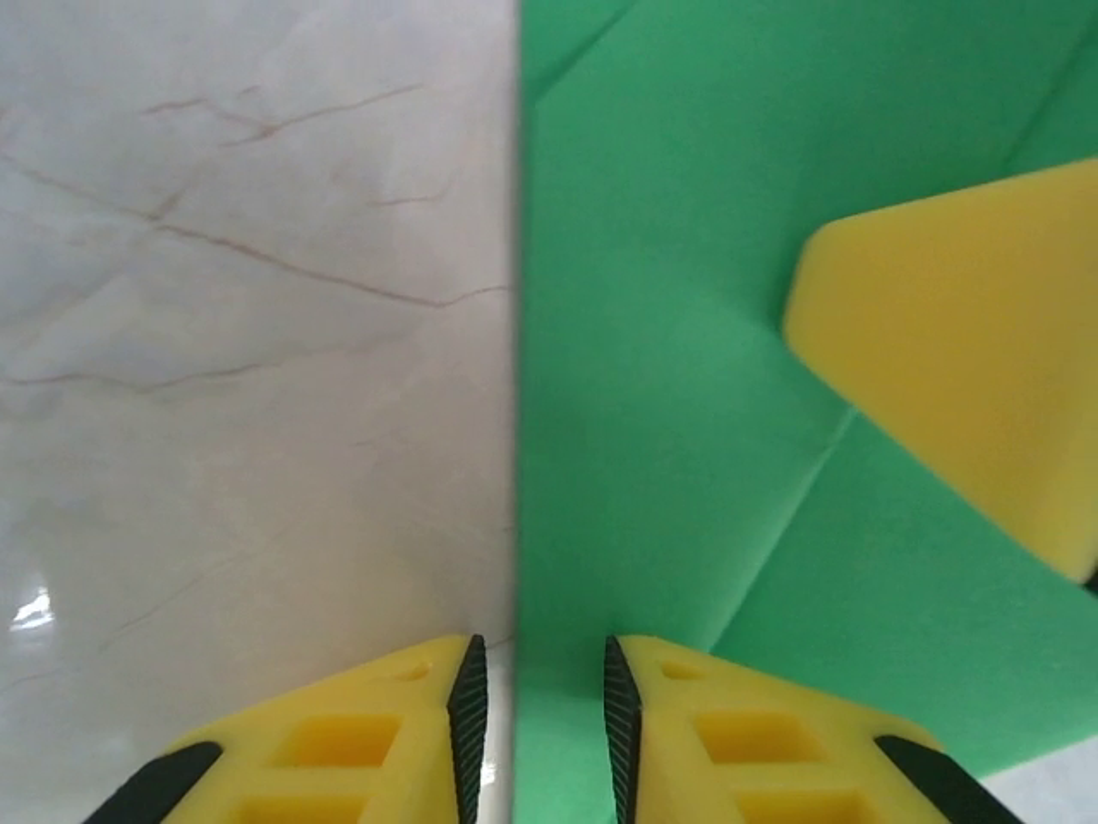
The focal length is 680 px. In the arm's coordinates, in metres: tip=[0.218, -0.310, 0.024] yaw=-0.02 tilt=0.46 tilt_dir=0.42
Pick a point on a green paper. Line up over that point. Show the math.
Green paper: at (704, 129)
Spot straight below the gripper: (530, 649)
Offset right in the picture ≈ 0.020 m
Offset up in the picture ≈ 0.070 m
Picture right, in the arm's axes = (cos(yaw), sin(yaw)) = (cos(-0.02), sin(-0.02)) = (1.000, -0.020)
Picture up, in the arm's axes = (-sin(yaw), cos(yaw)) = (0.020, 1.000)
Move = offset right * picture right + offset up * picture up = 0.020 * (1.000, -0.020) + 0.070 * (0.020, 1.000) = (0.021, 0.070) m
Goal = tip + move = (0.218, -0.310) + (0.021, 0.070) = (0.239, -0.240) m
Distance to move = sqrt(0.021^2 + 0.070^2) = 0.073 m
Lined up to begin with (within 0.02 m)? 0.073 >= 0.02, so no
